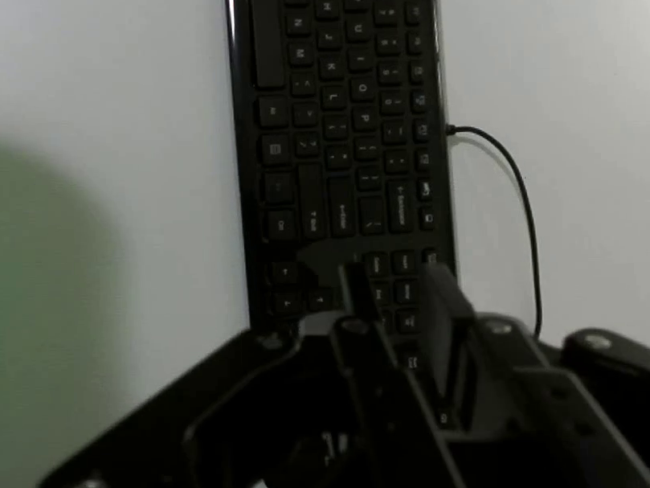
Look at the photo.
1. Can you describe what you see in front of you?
A black keyboard with a cable lies on a pale surface, with my dark gripper reaching over it and a green blur at the left.
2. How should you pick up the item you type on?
Grip it by its edges, avoiding the keys and cable
3. Could you estimate how far the keyboard at (341,142) is from the camera? Report lengths in inches.
14.7 in
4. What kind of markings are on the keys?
Light letters and symbols
